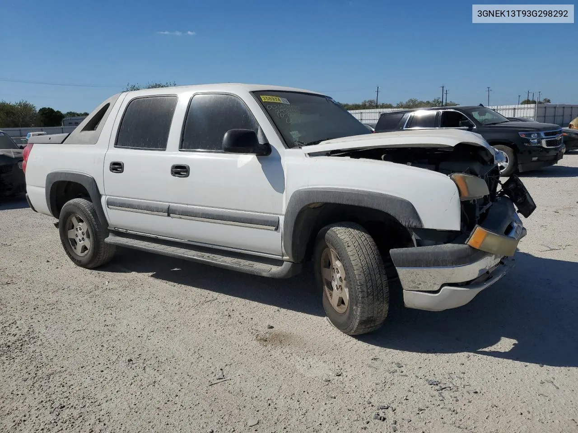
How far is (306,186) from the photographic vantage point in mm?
3594

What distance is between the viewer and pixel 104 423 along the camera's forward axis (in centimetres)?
269

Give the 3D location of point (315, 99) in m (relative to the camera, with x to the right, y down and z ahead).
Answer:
(0.26, -1.15, 4.87)

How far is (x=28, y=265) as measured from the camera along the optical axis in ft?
18.4

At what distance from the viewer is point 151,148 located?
4676 mm

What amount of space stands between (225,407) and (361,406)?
2.50 ft

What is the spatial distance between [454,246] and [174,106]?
9.46ft

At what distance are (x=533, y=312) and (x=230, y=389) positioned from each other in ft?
8.08

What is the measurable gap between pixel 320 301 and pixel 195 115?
199 cm

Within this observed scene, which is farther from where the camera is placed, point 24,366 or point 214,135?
point 214,135

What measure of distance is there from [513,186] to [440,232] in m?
1.40

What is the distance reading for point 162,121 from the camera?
468 centimetres

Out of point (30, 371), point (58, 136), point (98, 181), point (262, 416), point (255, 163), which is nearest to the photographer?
point (262, 416)

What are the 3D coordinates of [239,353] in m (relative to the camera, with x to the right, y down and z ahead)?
(-0.34, 0.95, 3.43)

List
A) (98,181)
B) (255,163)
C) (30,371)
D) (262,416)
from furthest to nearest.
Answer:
(98,181)
(255,163)
(30,371)
(262,416)

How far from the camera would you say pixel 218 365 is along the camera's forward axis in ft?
10.8

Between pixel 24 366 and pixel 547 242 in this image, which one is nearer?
pixel 24 366

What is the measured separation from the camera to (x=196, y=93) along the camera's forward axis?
452 centimetres

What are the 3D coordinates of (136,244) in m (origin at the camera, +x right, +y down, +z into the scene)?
(-1.48, 0.27, 4.83)

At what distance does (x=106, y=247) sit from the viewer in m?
5.23

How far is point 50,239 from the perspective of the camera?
6809 millimetres

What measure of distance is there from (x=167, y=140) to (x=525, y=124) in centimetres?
948

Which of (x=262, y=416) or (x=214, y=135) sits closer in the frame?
(x=262, y=416)
